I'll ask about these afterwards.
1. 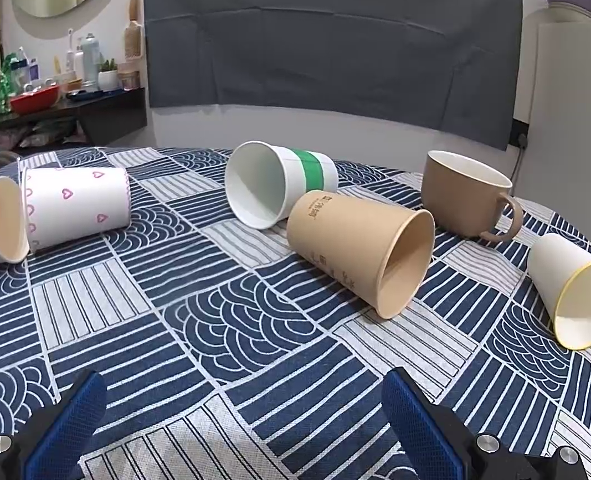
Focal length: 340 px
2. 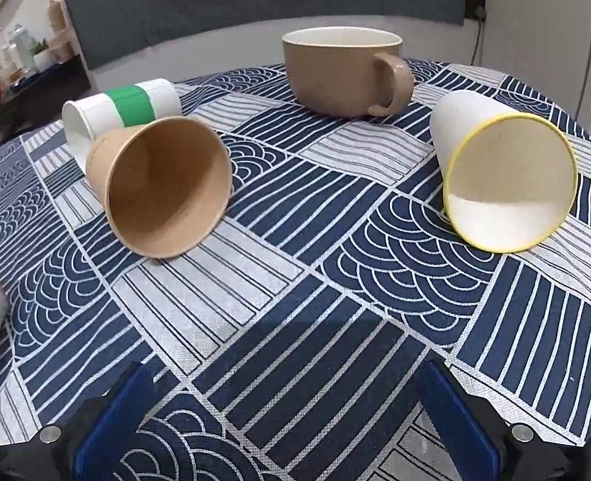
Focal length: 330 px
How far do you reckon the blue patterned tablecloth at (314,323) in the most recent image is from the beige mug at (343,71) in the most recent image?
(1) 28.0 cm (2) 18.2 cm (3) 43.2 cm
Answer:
(2)
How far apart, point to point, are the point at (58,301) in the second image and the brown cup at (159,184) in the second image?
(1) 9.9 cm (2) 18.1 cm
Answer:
(1)
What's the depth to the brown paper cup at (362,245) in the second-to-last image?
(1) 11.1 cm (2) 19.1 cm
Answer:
(2)
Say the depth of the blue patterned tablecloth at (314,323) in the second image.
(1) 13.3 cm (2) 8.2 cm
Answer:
(1)
